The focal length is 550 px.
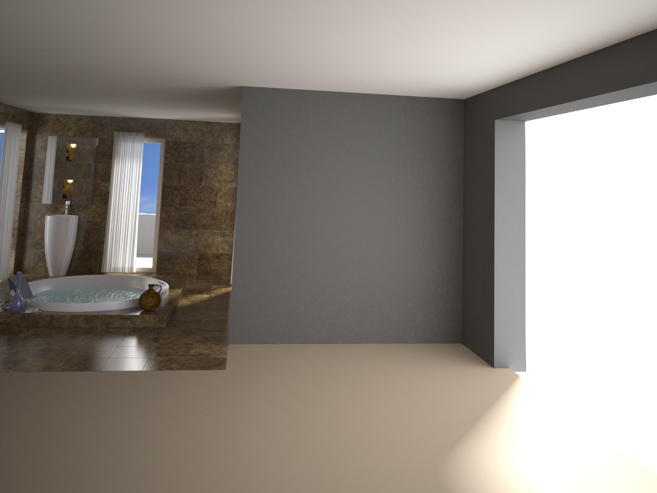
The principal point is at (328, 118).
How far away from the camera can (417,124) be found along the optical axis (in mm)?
5793

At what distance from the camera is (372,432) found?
353cm

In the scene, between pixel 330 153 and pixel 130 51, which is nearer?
pixel 130 51

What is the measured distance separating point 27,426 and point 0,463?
0.45 m

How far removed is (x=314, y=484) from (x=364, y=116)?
3.45 m

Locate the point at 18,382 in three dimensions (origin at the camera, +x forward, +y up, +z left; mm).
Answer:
(4154, -1972, 2324)

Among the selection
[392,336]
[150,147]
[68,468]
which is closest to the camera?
[68,468]

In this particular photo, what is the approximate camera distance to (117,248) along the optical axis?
879 centimetres

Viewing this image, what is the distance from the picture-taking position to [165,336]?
17.9 ft

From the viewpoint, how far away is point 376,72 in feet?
15.3

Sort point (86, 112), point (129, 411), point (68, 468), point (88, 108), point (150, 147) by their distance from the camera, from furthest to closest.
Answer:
point (150, 147) → point (86, 112) → point (88, 108) → point (129, 411) → point (68, 468)

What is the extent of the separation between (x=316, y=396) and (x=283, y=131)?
2.45 metres

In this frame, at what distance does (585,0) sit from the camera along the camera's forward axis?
271 centimetres

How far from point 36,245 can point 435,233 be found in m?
6.44

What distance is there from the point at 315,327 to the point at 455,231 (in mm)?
1720

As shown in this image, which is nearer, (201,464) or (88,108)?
(201,464)

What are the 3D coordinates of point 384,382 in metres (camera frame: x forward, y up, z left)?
(4.43, -2.11, -0.45)

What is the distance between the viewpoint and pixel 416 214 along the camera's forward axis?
5.69 m

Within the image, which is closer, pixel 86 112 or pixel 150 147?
pixel 86 112

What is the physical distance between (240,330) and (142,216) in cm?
677

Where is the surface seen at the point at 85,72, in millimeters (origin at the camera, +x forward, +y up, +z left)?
(5134, 432, 2248)

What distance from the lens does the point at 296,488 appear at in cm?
286

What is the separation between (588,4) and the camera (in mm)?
2763
